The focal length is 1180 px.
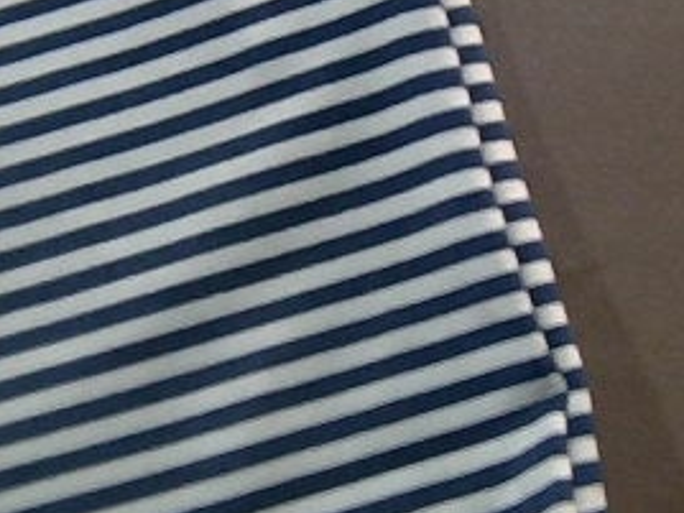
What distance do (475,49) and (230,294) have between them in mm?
51

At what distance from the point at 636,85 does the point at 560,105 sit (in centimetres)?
1.2

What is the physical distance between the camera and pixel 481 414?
0.549ft

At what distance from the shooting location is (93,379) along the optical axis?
7.15 inches

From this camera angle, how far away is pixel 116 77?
0.615 ft

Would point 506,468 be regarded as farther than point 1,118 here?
No

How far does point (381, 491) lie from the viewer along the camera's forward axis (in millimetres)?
169

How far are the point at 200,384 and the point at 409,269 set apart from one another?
0.034 metres

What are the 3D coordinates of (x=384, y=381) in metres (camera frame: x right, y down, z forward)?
(0.006, 0.018, 0.172)

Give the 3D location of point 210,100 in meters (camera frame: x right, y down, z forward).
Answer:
(-0.020, -0.024, 0.183)

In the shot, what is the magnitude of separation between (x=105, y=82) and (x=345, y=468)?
0.228 feet

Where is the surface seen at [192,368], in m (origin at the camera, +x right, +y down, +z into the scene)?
(-0.021, 0.016, 0.179)

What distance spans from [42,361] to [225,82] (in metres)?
0.049

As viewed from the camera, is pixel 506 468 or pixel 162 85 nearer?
pixel 506 468

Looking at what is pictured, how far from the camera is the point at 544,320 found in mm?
166

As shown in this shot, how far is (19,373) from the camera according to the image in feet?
0.606

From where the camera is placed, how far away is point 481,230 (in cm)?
16.9

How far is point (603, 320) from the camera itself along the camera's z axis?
0.553 ft

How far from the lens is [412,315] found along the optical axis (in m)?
0.172

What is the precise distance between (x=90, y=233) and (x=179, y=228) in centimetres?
1.4
